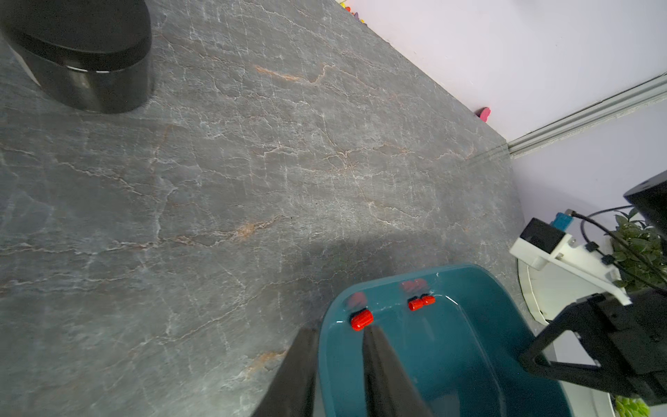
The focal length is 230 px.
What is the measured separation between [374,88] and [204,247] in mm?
319

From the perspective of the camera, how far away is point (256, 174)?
0.224 meters

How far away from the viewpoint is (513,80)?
0.528 meters

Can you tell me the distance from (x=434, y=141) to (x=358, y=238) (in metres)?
0.268

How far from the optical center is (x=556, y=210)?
0.609m

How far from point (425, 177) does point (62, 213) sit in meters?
0.404

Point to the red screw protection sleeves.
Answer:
(362,320)

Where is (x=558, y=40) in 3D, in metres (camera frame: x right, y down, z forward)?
(0.429, -0.300, 0.452)

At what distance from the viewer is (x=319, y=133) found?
11.08 inches

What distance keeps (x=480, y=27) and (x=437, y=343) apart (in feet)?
1.654

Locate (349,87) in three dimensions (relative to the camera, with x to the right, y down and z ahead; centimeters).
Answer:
(1.9, -15.9, 33.5)

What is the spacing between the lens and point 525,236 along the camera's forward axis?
24.1cm

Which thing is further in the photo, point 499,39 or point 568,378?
point 499,39

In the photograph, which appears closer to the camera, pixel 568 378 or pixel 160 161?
pixel 160 161

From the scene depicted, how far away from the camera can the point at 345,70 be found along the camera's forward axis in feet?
1.113

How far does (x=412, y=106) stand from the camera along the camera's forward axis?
42.1 centimetres

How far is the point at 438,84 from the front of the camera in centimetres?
53.5

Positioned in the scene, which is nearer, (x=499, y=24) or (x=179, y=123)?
(x=179, y=123)
